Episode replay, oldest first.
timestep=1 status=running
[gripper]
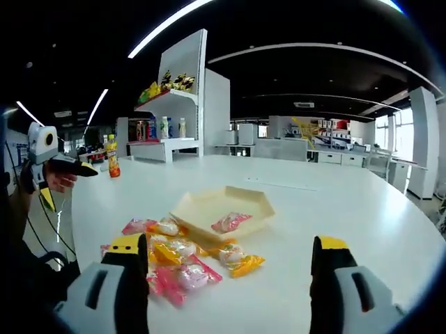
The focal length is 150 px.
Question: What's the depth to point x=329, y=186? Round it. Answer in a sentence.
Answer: I'd estimate 18 in.

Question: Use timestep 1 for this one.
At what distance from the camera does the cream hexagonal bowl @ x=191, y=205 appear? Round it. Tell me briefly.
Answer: 13 in or so.

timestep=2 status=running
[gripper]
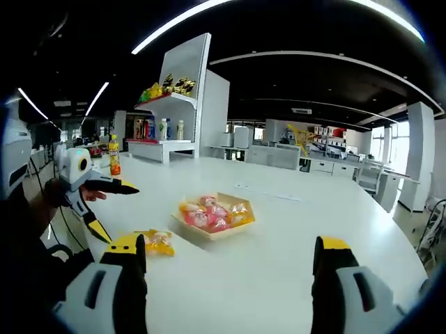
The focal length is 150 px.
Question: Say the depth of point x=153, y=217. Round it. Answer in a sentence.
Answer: I'd say 13 in.

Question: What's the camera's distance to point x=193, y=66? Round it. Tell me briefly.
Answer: Maybe 45 in.

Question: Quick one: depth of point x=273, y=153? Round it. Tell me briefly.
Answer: Approximately 47 in.

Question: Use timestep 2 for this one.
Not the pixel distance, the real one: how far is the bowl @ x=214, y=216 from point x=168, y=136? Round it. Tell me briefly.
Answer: About 49 in.

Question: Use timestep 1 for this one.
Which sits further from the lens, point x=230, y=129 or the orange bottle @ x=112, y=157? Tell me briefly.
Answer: Farther: point x=230, y=129

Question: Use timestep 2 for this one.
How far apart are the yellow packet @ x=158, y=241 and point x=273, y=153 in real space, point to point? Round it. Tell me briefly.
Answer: Looks like 44 in.

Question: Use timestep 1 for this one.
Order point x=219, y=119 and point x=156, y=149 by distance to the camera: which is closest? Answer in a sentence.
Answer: Point x=156, y=149 is nearer.

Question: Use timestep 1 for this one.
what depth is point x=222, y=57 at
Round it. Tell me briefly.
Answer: Roughly 100 in from the viewpoint.

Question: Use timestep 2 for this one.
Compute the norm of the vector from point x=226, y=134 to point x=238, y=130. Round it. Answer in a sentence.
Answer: The distance is about 11 in.

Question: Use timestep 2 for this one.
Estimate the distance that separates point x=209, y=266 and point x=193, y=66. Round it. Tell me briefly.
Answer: 60 in

